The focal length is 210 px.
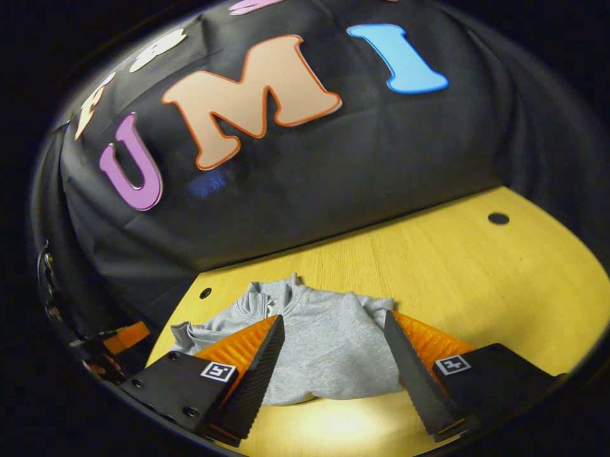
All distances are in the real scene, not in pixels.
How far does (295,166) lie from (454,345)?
16.57 inches

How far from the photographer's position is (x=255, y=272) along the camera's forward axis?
559 mm

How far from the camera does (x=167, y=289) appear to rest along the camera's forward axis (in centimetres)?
62.7

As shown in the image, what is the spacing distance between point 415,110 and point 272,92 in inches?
12.04

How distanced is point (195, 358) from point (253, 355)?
33 mm

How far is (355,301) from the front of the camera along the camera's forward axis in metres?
0.302

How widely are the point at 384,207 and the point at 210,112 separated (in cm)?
47.9

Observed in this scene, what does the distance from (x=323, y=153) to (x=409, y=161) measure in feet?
0.607

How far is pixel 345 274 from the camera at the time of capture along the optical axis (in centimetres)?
41.2

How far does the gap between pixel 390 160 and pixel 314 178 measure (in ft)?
0.548

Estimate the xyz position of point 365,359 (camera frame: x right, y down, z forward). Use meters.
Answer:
(0.071, 0.192, 0.203)

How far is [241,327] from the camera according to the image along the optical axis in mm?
363

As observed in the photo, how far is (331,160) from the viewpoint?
15.70 inches

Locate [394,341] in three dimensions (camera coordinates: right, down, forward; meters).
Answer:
(0.055, 0.084, 0.104)

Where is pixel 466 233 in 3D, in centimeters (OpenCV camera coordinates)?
(34.6, 0.9, 34.0)

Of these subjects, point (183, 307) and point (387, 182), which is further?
point (183, 307)

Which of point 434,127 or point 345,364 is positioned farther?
point 434,127

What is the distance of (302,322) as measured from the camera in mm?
319

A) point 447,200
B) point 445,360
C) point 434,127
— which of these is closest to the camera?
point 445,360

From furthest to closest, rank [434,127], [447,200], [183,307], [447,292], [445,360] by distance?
[183,307] → [447,200] → [434,127] → [447,292] → [445,360]

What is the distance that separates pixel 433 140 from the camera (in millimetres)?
337

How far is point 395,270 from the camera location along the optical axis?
35.9cm

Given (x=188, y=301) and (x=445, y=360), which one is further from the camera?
(x=188, y=301)
